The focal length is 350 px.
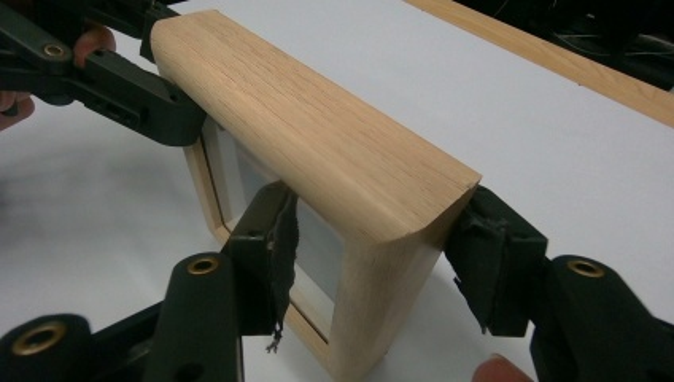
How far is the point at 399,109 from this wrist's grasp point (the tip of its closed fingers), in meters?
0.204

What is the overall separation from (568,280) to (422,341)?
126mm

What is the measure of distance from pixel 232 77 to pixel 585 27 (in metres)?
2.096

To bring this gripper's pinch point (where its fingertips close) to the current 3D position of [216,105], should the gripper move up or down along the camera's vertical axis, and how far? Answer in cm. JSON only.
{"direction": "up", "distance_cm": 2.9}

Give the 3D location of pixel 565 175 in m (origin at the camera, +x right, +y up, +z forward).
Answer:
(0.165, 0.011, 0.247)

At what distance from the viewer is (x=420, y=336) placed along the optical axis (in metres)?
0.175

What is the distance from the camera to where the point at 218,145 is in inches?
4.90

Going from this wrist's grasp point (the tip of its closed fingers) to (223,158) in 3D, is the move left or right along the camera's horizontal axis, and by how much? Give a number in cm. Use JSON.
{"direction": "left", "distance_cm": 5.1}

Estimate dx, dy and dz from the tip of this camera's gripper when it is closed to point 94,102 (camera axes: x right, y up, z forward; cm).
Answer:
(-9.3, 3.7, 0.7)

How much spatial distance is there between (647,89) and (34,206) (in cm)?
54.4

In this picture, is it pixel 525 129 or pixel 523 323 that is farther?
pixel 525 129

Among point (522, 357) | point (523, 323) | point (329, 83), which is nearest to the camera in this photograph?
point (523, 323)

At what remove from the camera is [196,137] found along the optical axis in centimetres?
12.4

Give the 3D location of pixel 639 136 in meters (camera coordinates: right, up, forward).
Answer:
(0.243, 0.044, 0.275)

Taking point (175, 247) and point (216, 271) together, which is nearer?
point (216, 271)

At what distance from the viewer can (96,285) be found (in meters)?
0.192

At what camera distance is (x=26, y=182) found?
24.0 centimetres

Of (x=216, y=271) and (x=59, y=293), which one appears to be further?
(x=59, y=293)

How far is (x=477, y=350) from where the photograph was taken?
0.171m

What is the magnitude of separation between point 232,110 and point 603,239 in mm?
235

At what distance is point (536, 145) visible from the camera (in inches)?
10.53

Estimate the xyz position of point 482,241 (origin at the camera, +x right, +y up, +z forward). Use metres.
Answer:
(0.033, -0.011, 0.077)

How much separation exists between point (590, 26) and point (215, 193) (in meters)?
2.079

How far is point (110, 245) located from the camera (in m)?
0.209

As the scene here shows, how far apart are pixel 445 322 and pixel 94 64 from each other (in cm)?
18.8

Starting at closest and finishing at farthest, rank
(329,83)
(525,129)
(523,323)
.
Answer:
1. (523,323)
2. (329,83)
3. (525,129)

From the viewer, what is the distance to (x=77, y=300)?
0.187 meters
